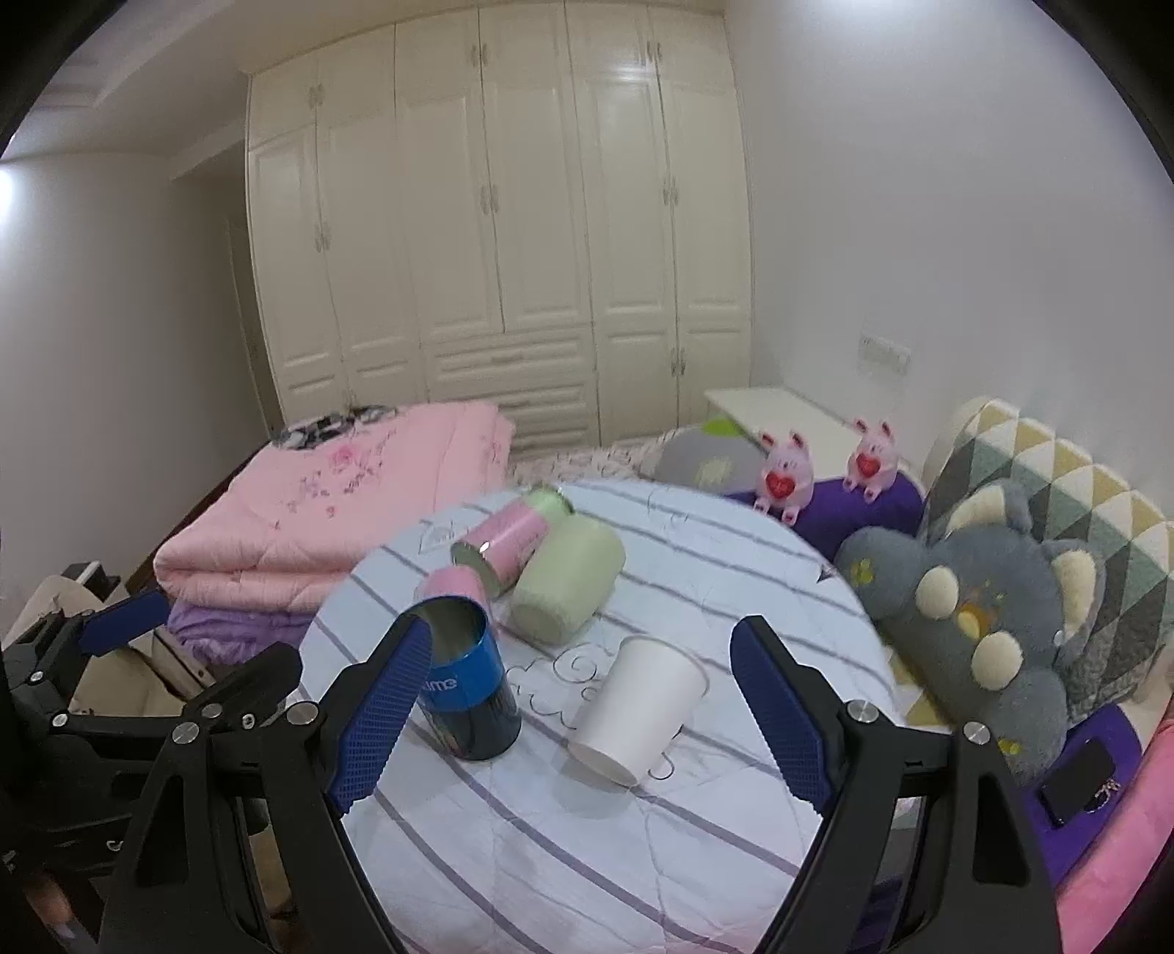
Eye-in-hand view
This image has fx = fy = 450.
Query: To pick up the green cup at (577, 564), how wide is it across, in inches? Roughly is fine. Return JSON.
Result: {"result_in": 3}
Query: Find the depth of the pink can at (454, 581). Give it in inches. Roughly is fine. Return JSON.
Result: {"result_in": 15}
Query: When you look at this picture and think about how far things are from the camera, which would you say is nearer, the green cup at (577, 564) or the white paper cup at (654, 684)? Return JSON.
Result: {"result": "white paper cup"}
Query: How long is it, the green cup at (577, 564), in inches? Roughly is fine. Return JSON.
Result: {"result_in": 5}
